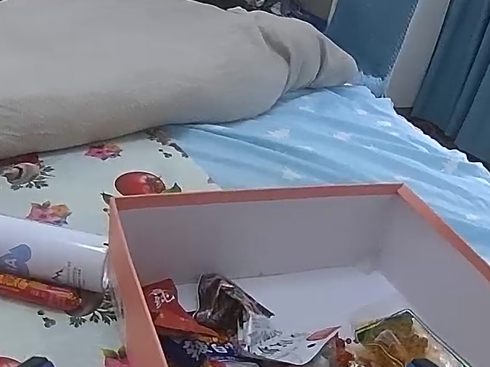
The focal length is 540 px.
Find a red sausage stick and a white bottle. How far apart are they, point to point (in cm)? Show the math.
Red sausage stick: at (9, 285), depth ~ 51.2 cm
White bottle: at (16, 247), depth ~ 51.7 cm
Offset across the image ~ 3.8 cm
Depth offset = 51.7 - 51.2 = 0.5 cm
Distance = sqrt(offset across the image**2 + depth offset**2) = sqrt(3.8**2 + 0.5**2) = 3.8 cm
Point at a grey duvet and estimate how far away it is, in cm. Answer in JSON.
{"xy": [16, 74], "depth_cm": 75.0}
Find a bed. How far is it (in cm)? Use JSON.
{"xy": [377, 146], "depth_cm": 98.3}
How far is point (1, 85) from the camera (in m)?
0.720
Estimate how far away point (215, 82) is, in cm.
88.5
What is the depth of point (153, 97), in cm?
81.7
